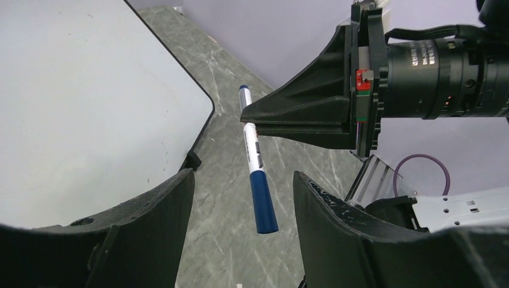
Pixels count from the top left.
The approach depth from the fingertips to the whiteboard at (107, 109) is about 6.7 in.
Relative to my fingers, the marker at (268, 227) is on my right.
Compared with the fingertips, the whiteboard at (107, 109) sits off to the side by 7.5 in to the left.
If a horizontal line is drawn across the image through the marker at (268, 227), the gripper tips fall above it.
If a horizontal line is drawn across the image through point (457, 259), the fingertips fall above it.
